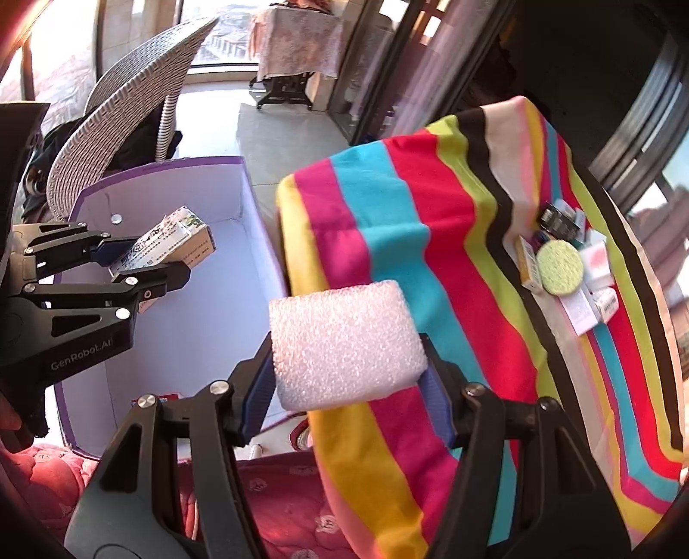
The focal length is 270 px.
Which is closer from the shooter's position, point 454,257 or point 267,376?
point 267,376

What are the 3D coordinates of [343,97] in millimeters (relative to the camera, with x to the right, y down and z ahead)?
(-27, -1322, 1650)

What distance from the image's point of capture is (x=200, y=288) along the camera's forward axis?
31.8cm

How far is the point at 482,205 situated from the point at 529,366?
0.587 ft

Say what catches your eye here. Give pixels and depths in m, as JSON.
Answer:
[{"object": "box", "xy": [180, 164], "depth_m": 0.268}, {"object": "striped tablecloth", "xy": [452, 241], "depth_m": 0.251}]

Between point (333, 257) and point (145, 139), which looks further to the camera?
point (145, 139)

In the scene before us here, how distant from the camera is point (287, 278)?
235mm

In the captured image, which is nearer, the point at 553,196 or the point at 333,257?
the point at 333,257

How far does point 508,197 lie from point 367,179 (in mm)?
189

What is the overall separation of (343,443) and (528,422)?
11.8 centimetres

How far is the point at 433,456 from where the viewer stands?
0.14m

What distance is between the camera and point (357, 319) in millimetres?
102

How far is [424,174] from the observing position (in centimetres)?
26.0

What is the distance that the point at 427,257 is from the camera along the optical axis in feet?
0.79

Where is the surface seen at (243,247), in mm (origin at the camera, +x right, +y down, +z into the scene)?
(-150, -38, 360)

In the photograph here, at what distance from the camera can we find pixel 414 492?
125 mm

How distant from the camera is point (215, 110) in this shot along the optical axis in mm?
1481

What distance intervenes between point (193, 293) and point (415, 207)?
0.30 meters
